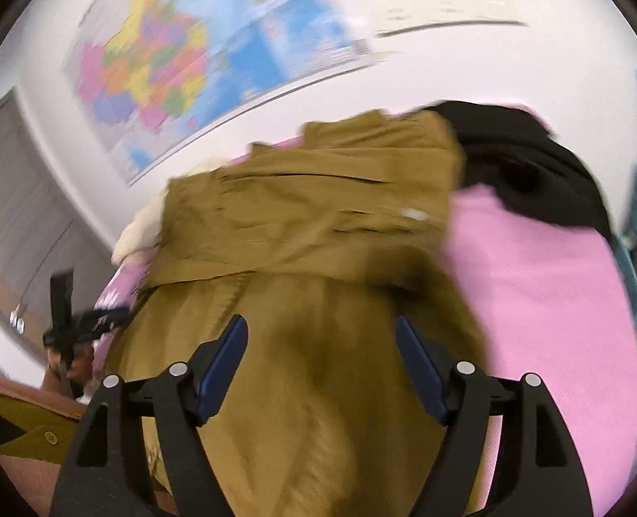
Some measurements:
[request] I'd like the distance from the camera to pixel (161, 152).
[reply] Pixel (161, 152) lies at roughly 56.0 cm from the camera.
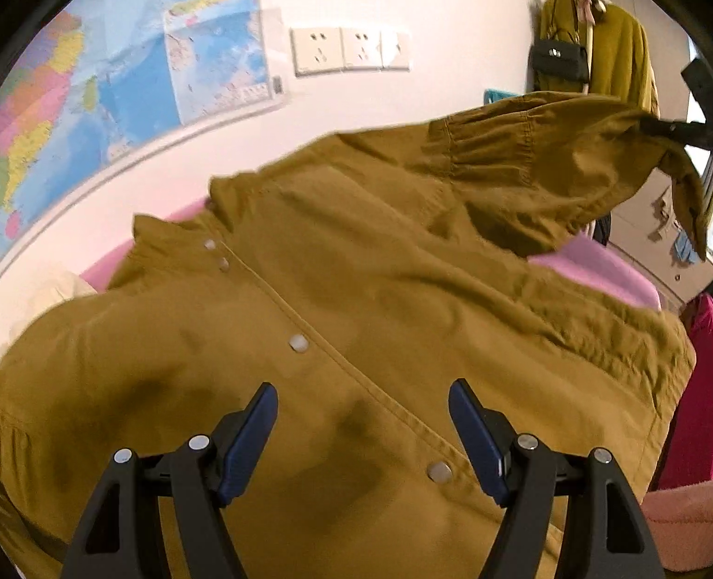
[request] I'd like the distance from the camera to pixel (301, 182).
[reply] Pixel (301, 182) lies at roughly 25.3 cm from the camera.
